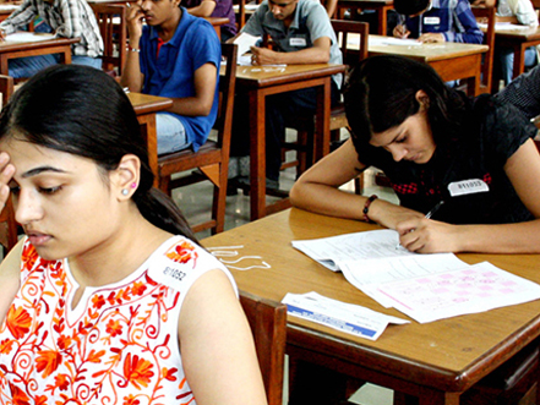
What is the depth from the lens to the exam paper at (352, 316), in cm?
118.6
